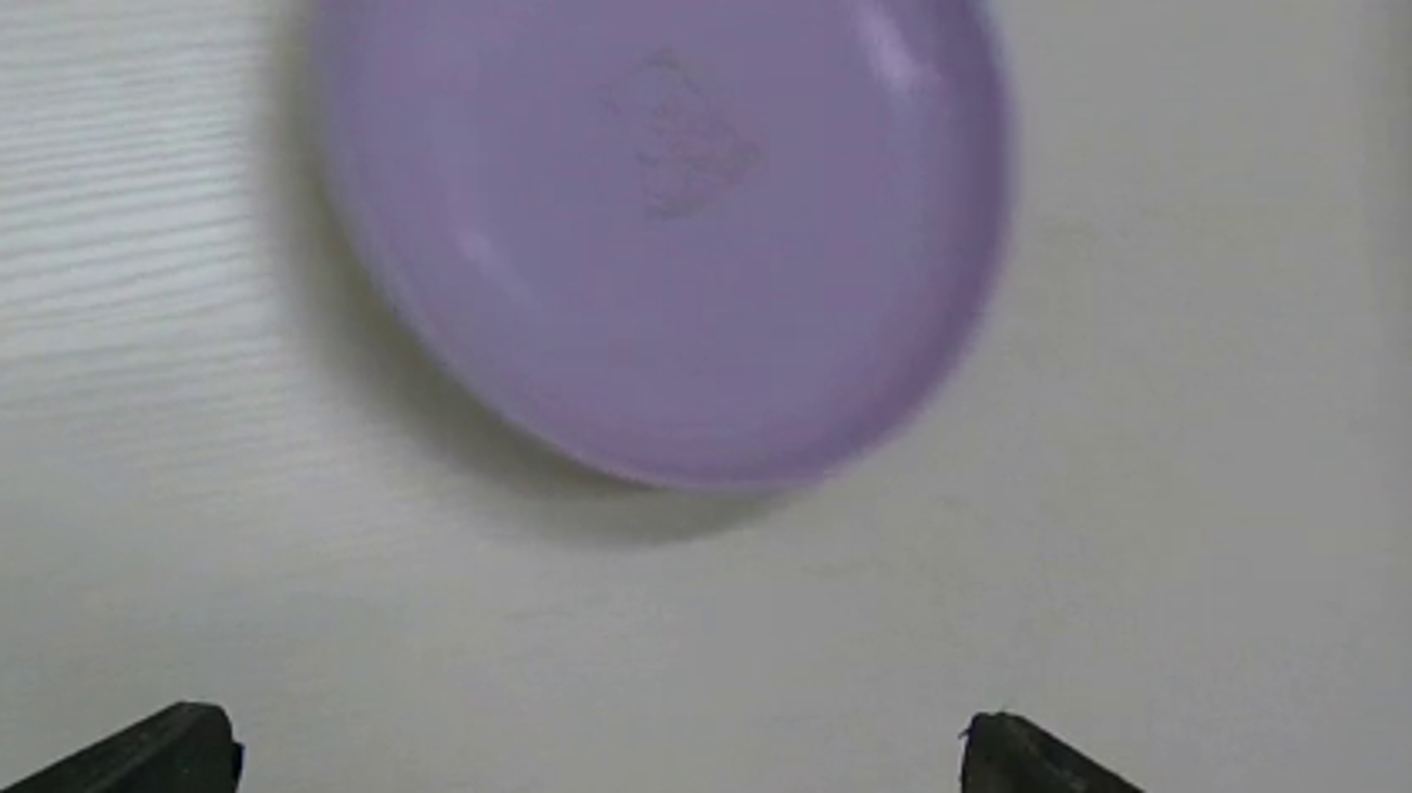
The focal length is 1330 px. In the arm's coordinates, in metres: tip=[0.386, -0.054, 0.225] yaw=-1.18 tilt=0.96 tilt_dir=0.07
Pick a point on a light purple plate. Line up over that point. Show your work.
Light purple plate: pixel (667, 126)
Where the gripper would land: (294, 662)
Error right in the image ~ 0.094 m
Error up in the image ~ 0.144 m
Image right, in the arm's axes = (cos(yaw), sin(yaw)) = (cos(-1.18), sin(-1.18)) = (0.381, -0.925)
Image up, in the arm's axes = (-sin(yaw), cos(yaw)) = (0.925, 0.381)
Move = error right * image right + error up * image up = 0.094 * (0.381, -0.925) + 0.144 * (0.925, 0.381) = (0.169, -0.032) m
Goal = tip + move = (0.386, -0.054) + (0.169, -0.032) = (0.555, -0.086) m
Length of the move = sqrt(0.169**2 + (-0.032)**2) = 0.172 m
Lined up already (within 0.02 m)? 0.172 >= 0.02, so no
